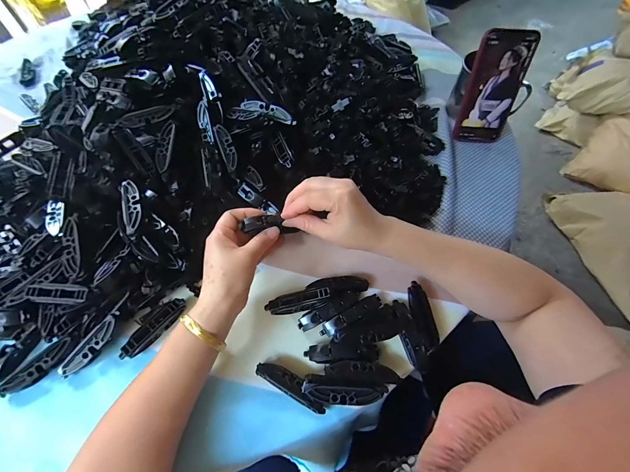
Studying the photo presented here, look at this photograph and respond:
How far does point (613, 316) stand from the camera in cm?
114.9

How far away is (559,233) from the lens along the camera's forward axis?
4.538ft

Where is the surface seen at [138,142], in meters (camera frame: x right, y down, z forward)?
(-0.220, -0.117, 0.370)

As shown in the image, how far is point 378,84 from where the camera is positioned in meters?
0.461

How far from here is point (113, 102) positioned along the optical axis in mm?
388

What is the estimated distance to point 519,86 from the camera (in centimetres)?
46.5

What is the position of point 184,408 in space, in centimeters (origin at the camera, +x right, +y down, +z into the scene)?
(-12.1, 16.0, 27.4)

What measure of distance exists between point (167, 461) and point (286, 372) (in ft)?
0.409

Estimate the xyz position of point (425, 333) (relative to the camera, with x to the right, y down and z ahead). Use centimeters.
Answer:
(12.3, 10.8, 32.9)

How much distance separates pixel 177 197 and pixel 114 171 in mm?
76

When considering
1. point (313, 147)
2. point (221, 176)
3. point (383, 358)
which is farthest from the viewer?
point (313, 147)

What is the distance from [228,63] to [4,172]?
0.377 metres

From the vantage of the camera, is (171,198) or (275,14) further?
(275,14)

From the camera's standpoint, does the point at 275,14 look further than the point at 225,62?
Yes

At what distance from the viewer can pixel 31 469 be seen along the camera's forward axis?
0.936 ft

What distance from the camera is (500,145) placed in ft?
1.686

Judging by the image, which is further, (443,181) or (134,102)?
(443,181)

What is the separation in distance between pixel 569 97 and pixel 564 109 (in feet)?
0.589

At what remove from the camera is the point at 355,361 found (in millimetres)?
313

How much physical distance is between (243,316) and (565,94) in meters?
2.145

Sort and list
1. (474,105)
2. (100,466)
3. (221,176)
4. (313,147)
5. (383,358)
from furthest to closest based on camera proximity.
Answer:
(474,105) → (313,147) → (221,176) → (383,358) → (100,466)

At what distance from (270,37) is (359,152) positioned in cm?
21.6

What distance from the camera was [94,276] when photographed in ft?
1.044
